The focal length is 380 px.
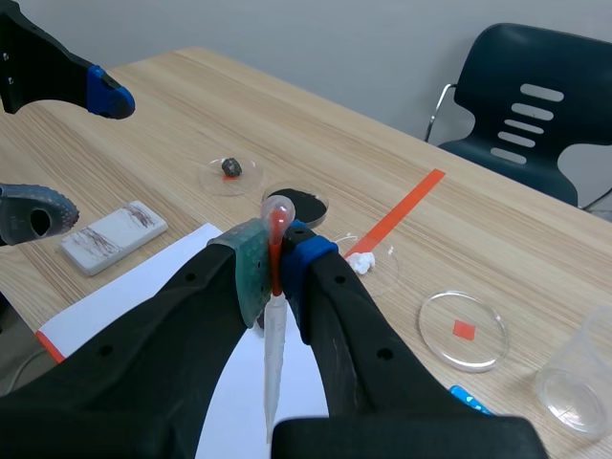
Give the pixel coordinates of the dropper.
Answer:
(272, 354)

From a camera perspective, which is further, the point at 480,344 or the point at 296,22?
the point at 296,22

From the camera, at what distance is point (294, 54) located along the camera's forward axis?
124.7 centimetres

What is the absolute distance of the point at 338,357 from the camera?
0.244 ft

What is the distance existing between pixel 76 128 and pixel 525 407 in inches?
28.03

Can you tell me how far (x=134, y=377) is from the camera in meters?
0.061

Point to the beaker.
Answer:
(578,378)

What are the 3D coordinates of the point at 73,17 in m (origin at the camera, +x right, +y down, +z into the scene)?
(-0.760, -0.668, 1.173)

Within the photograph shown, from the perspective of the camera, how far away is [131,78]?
738 millimetres

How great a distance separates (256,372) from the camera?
34.3 centimetres

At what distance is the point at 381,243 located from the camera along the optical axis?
1.548ft

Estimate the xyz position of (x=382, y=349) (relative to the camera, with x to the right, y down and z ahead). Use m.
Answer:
(0.013, 0.022, 0.067)

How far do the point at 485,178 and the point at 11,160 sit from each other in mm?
708

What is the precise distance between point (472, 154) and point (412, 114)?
0.246 metres

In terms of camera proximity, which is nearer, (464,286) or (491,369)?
(491,369)

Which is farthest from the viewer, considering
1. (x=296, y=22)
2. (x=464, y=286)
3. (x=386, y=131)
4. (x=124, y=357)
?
(x=296, y=22)

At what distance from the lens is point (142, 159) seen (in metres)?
0.555

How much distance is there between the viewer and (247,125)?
2.122ft

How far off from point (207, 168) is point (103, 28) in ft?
3.326
